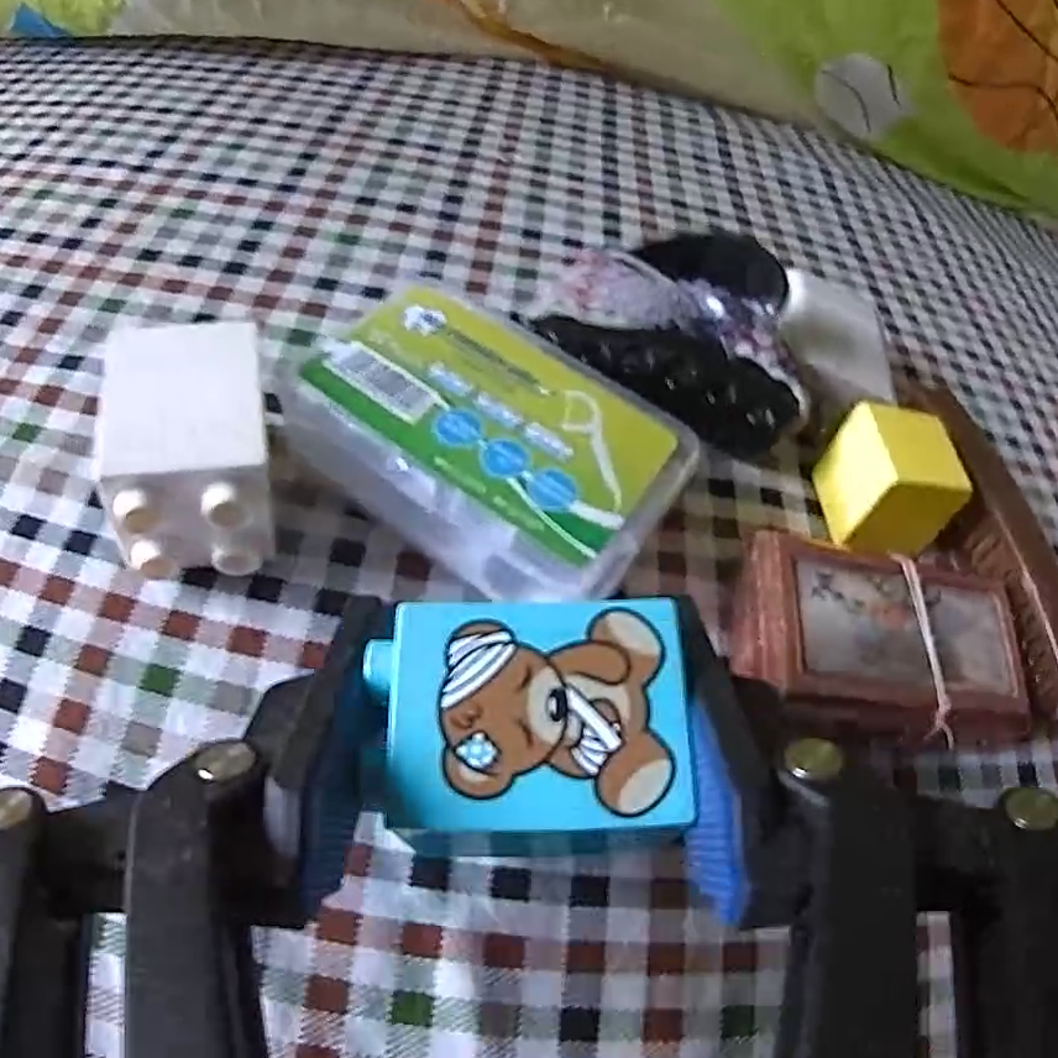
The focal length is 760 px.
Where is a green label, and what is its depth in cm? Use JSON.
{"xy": [493, 441], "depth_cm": 14.7}
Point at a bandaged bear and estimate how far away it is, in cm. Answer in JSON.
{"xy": [543, 719], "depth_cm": 9.1}
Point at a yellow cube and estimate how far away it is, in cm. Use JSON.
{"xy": [889, 475], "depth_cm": 16.2}
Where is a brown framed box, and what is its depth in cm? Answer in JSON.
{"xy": [880, 633], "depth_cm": 14.3}
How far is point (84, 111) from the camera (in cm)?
25.7
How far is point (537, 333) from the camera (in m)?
0.182
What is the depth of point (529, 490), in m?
0.141
